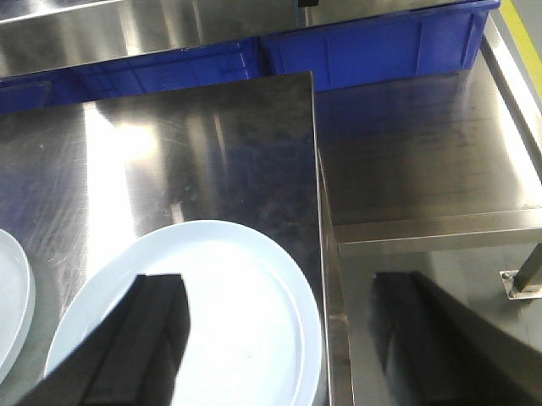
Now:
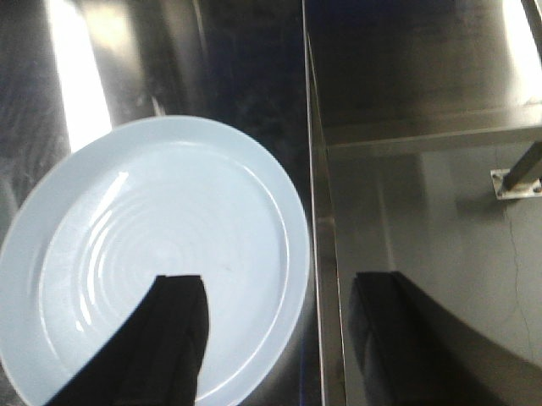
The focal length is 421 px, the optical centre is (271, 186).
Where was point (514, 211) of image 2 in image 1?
[528, 313]
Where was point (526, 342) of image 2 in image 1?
out of view
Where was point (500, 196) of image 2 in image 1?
[511, 297]
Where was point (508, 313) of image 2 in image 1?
out of view
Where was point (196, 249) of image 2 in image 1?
[219, 340]
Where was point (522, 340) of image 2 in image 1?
out of view
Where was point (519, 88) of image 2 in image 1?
[517, 192]
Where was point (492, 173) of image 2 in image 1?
[501, 274]
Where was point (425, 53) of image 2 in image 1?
[426, 160]
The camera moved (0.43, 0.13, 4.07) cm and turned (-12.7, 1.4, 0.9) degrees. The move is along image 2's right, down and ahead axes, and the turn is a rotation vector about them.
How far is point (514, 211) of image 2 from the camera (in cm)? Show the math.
Match in image 1: (528, 313)
Lens distortion: small
With the camera's turn undone = (528, 313) rotated by (12.7, -1.4, -0.9) degrees = (506, 211)
Parallax in x = 506 - 514 = -8 px, too small to triangulate
Estimated depth ≈ 96.8 cm
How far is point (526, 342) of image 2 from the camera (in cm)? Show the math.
Match in image 1: out of view, so can't triangulate
Estimated depth ≈ 86.2 cm
